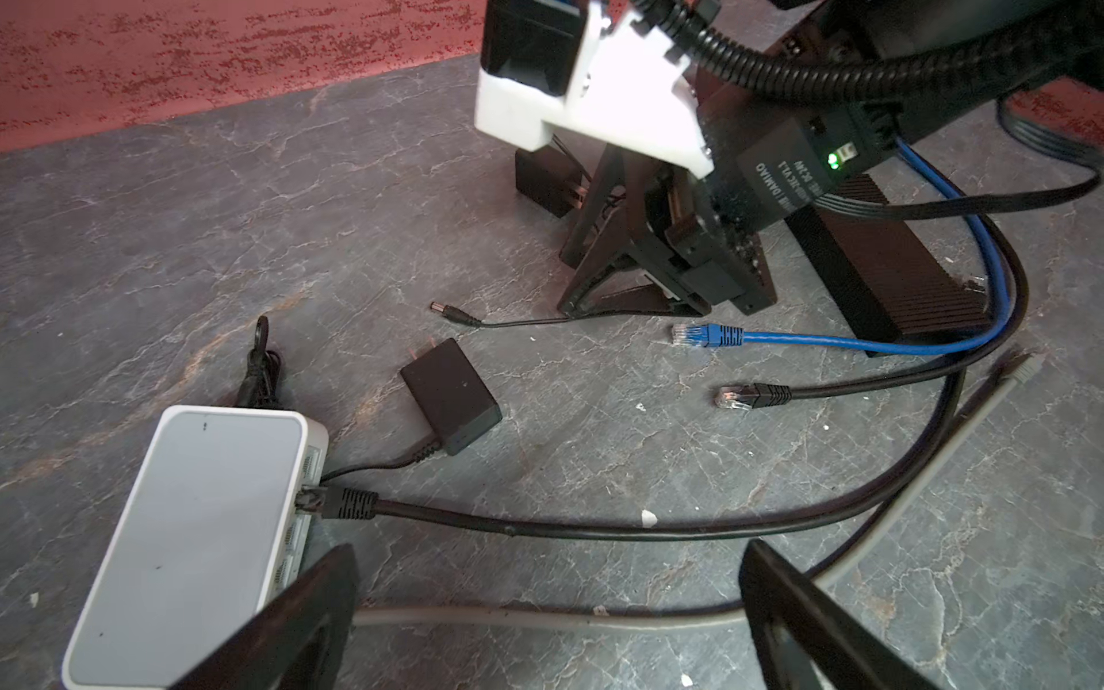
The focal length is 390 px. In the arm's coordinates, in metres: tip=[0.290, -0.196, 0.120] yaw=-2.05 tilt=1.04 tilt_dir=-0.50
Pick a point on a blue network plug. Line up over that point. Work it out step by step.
Blue network plug: at (704, 335)
Going straight down, the gripper lands at: (535, 591)
Offset right in the image ≈ 0.108 m
Offset up in the image ≈ 0.134 m
Image right, in the arm's axes = (cos(yaw), sin(yaw)) = (cos(-2.05), sin(-2.05)) = (-0.461, -0.887)
Image up, in the arm's axes = (-sin(yaw), cos(yaw)) = (0.887, -0.461)
Move = offset right * image right + offset up * image up = 0.108 * (-0.461, -0.887) + 0.134 * (0.887, -0.461) = (0.069, -0.158) m
Goal = tip + move = (0.290, -0.196) + (0.069, -0.158) = (0.359, -0.354) m
Distance to move = sqrt(0.069^2 + (-0.158)^2) = 0.172 m
Lined up before moving (within 0.02 m)? 0.172 >= 0.02, so no
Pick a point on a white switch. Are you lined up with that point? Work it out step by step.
White switch: at (198, 537)
Going straight down, the gripper lands at: (535, 591)
Offset right in the image ≈ -0.148 m
Offset up in the image ≈ 0.018 m
Image right, in the arm's axes = (cos(yaw), sin(yaw)) = (cos(-2.05), sin(-2.05)) = (-0.461, -0.887)
Image up, in the arm's axes = (-sin(yaw), cos(yaw)) = (0.887, -0.461)
Move = offset right * image right + offset up * image up = -0.148 * (-0.461, -0.887) + 0.018 * (0.887, -0.461) = (0.084, 0.123) m
Goal = tip + move = (0.290, -0.196) + (0.084, 0.123) = (0.374, -0.073) m
Distance to move = sqrt(0.084^2 + 0.123^2) = 0.149 m
Lined up (within 0.02 m)? 0.149 >= 0.02, so no
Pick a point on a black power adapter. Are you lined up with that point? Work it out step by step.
Black power adapter: at (451, 394)
Going straight down, the gripper lands at: (535, 591)
Offset right in the image ≈ -0.047 m
Offset up in the image ≈ 0.084 m
Image right, in the arm's axes = (cos(yaw), sin(yaw)) = (cos(-2.05), sin(-2.05)) = (-0.461, -0.887)
Image up, in the arm's axes = (-sin(yaw), cos(yaw)) = (0.887, -0.461)
Move = offset right * image right + offset up * image up = -0.047 * (-0.461, -0.887) + 0.084 * (0.887, -0.461) = (0.096, 0.003) m
Goal = tip + move = (0.290, -0.196) + (0.096, 0.003) = (0.386, -0.193) m
Distance to move = sqrt(0.096^2 + 0.003^2) = 0.096 m
Lined up (within 0.02 m)? 0.096 >= 0.02, so no
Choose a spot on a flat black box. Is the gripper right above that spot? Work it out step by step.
Flat black box: at (884, 280)
Going straight down, the gripper lands at: (535, 591)
Offset right in the image ≈ 0.233 m
Offset up in the image ≈ 0.166 m
Image right, in the arm's axes = (cos(yaw), sin(yaw)) = (cos(-2.05), sin(-2.05)) = (-0.461, -0.887)
Image up, in the arm's axes = (-sin(yaw), cos(yaw)) = (0.887, -0.461)
Move = offset right * image right + offset up * image up = 0.233 * (-0.461, -0.887) + 0.166 * (0.887, -0.461) = (0.040, -0.283) m
Goal = tip + move = (0.290, -0.196) + (0.040, -0.283) = (0.330, -0.479) m
Distance to move = sqrt(0.040^2 + (-0.283)^2) = 0.286 m
Lined up (within 0.02 m)? 0.286 >= 0.02, so no
